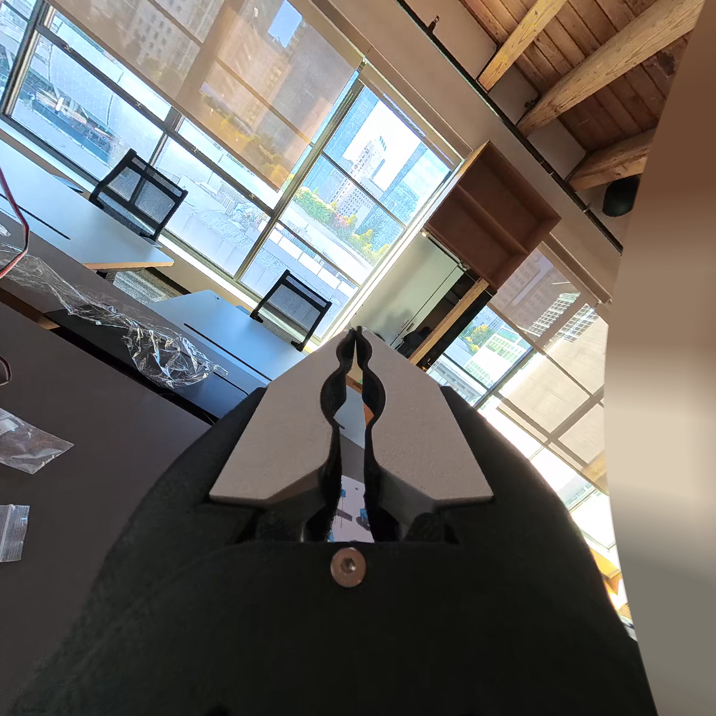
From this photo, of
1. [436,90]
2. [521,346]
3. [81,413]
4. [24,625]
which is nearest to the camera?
[24,625]

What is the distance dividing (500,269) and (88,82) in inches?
167.83

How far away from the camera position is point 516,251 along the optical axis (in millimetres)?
2912

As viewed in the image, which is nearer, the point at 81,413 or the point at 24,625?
the point at 24,625

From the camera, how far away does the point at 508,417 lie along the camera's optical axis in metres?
4.076

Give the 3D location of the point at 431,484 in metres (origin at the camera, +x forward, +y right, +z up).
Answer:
(0.067, 0.016, -0.028)

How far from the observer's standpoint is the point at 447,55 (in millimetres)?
2176

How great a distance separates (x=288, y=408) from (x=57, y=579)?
244mm

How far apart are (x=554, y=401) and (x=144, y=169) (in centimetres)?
490.8

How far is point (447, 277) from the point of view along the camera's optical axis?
281.6cm

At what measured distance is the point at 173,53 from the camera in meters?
2.675

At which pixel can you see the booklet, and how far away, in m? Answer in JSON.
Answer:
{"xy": [350, 515], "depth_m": 0.407}

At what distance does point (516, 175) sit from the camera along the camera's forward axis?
8.646 ft

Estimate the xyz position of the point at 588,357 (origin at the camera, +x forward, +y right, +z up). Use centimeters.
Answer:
(381.0, 292.1, 1.2)

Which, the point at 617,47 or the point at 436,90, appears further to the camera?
the point at 436,90

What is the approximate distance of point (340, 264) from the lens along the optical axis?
338.3 centimetres

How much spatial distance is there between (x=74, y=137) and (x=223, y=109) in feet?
4.893

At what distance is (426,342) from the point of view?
9.637 ft
